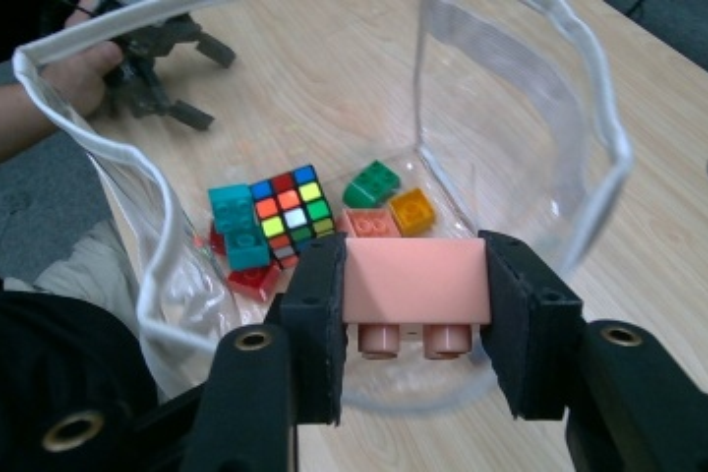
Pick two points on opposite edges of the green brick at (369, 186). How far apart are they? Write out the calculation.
Physical size ≈ 3.2 cm
Endpoints: (359, 175), (382, 202)
Size in the image = √((382 − 359)² + (202 − 175)²) = 35 px
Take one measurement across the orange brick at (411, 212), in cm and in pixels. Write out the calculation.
Physical size ≈ 3.4 cm
Endpoints: (396, 220), (432, 204)
Size in the image = √((432 − 396)² + (220 − 204)²) = 39 px
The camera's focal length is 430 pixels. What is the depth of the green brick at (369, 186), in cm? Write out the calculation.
Distance from the camera = focal length × physical size ÷ size in the image = 430 × 3.2 ÷ 35 = 39.3 cm
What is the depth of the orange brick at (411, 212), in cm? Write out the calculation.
Distance from the camera = focal length × physical size ÷ size in the image = 430 × 3.4 ÷ 39 = 37.5 cm
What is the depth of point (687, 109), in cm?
42.9
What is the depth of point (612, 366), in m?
0.061
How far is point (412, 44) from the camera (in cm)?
49.6
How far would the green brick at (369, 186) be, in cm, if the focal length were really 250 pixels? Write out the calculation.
Distance from the camera = focal length × physical size ÷ size in the image = 250 × 3.2 ÷ 35 = 22.9 cm
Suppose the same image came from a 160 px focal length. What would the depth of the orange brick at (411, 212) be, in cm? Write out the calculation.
Distance from the camera = focal length × physical size ÷ size in the image = 160 × 3.4 ÷ 39 = 13.9 cm
